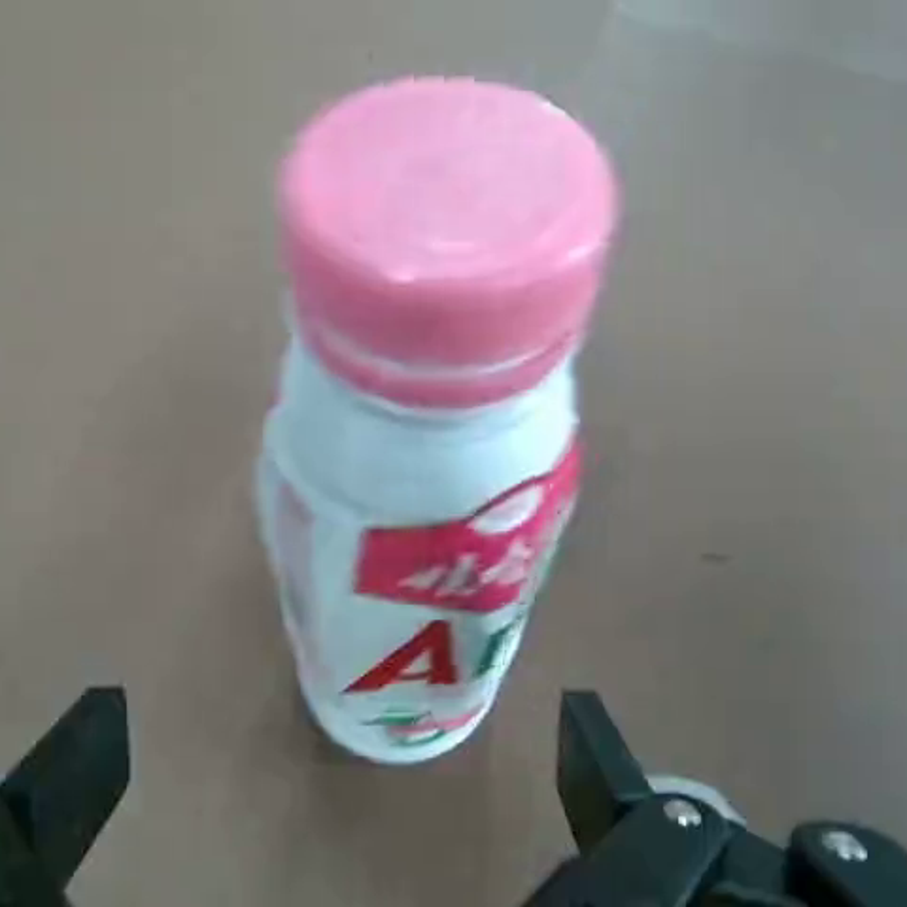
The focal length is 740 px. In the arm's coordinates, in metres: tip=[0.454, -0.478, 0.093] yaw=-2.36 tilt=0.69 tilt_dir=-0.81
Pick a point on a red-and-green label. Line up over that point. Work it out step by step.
Red-and-green label: at (431, 569)
Where the gripper would land: (361, 778)
Error right in the picture ~ 0.016 m
Error up in the picture ~ 0.009 m
Picture right, in the arm's axes = (cos(yaw), sin(yaw)) = (cos(-2.36), sin(-2.36)) = (-0.710, -0.704)
Picture up, in the arm's axes = (-sin(yaw), cos(yaw)) = (0.704, -0.710)
Move = error right * picture right + error up * picture up = 0.016 * (-0.710, -0.704) + 0.009 * (0.704, -0.710) = (-0.005, -0.018) m
Target = tip + move = (0.454, -0.478) + (-0.005, -0.018) = (0.449, -0.496) m
Distance to move = sqrt((-0.005)**2 + (-0.018)**2) = 0.019 m
Lined up before the move (within 0.02 m)? 0.019 < 0.02, so yes
